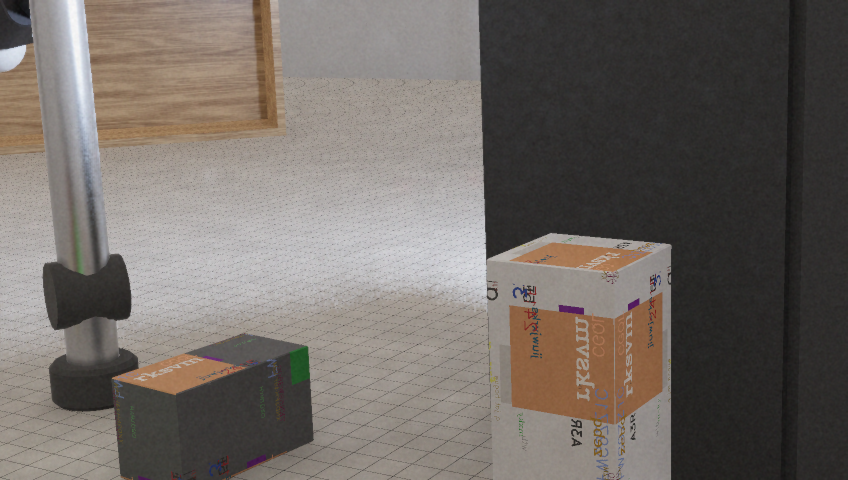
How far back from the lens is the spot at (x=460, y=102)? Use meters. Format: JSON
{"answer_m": 3.21}
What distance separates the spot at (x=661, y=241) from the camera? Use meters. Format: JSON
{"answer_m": 0.83}
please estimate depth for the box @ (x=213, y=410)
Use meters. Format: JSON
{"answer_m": 0.91}
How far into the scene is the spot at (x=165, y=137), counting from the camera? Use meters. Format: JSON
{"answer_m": 2.68}
